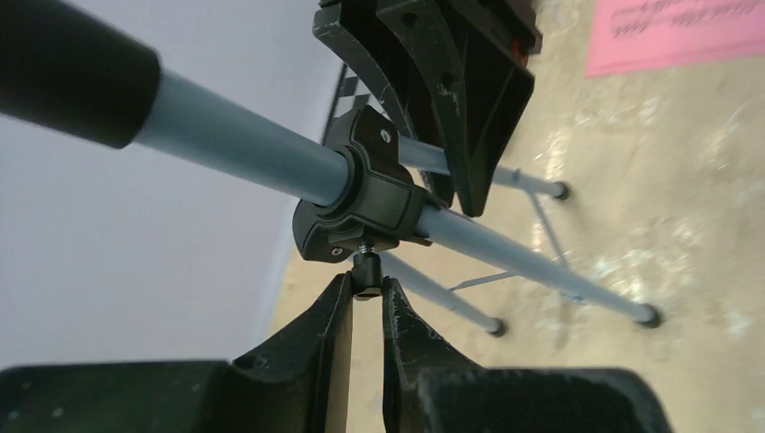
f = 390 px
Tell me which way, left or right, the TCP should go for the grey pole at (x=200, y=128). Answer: left
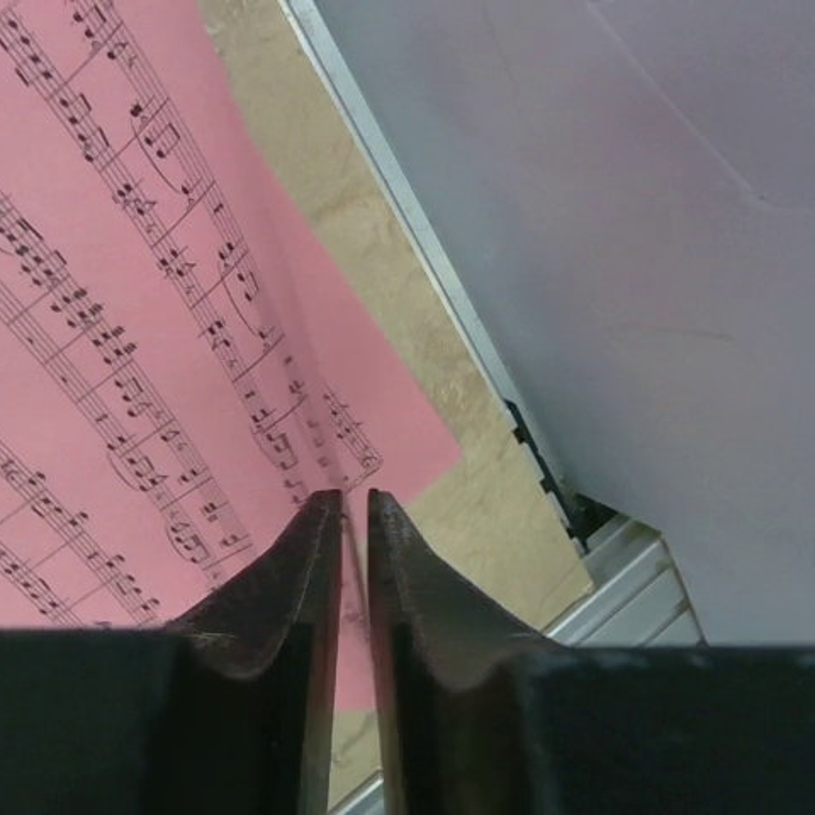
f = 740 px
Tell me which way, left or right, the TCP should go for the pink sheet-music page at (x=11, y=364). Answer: left
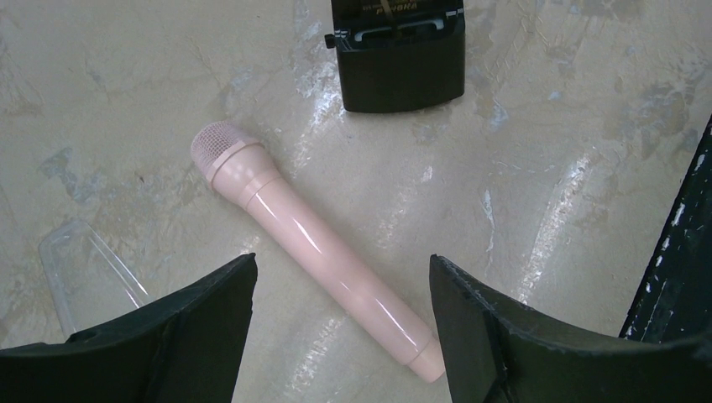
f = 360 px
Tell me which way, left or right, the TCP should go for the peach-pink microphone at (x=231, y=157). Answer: left
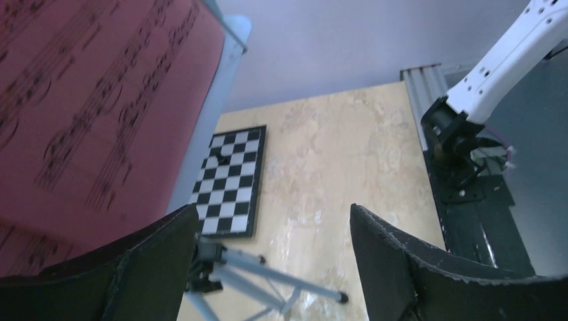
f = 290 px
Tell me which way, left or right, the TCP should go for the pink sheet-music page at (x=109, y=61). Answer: left
